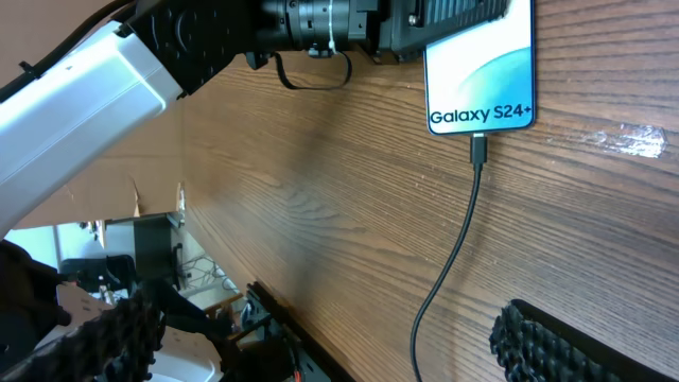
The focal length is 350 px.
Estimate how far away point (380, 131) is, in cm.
36.5
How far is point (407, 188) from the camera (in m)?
0.346
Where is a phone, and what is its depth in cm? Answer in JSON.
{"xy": [480, 63], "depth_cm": 26.9}
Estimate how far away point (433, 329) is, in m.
0.339
